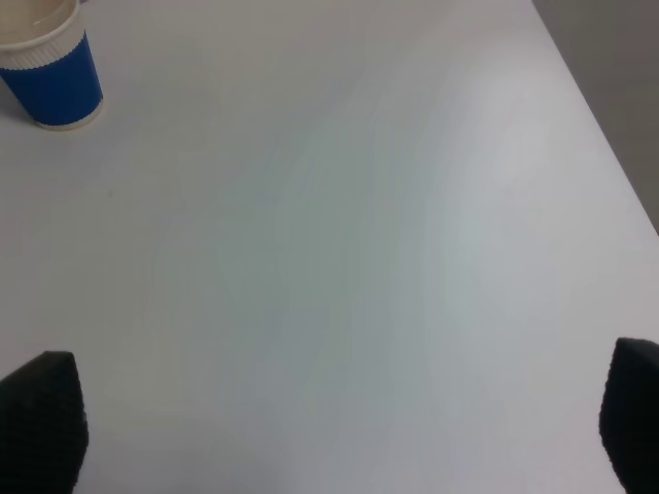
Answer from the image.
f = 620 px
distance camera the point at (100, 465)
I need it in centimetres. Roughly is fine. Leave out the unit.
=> 32
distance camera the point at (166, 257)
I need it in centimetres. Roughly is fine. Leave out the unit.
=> 40
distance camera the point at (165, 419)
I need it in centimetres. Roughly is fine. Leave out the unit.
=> 33
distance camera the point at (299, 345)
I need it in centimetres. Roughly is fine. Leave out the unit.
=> 36
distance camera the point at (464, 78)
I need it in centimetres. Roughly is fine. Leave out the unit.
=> 50
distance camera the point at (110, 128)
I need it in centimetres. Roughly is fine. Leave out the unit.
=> 47
